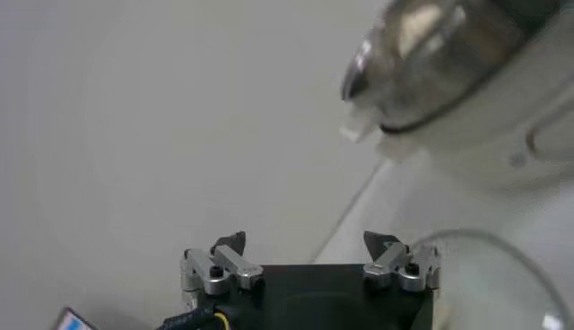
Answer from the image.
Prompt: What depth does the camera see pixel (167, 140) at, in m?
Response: 0.657 meters

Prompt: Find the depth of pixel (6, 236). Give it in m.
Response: 0.669 meters

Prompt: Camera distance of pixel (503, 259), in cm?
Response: 31.6 centimeters

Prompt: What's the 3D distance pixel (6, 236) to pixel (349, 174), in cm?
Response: 80.5 centimeters

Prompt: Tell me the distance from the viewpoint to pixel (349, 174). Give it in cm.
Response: 71.0 centimeters

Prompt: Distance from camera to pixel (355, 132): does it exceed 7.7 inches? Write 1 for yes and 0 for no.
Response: 1

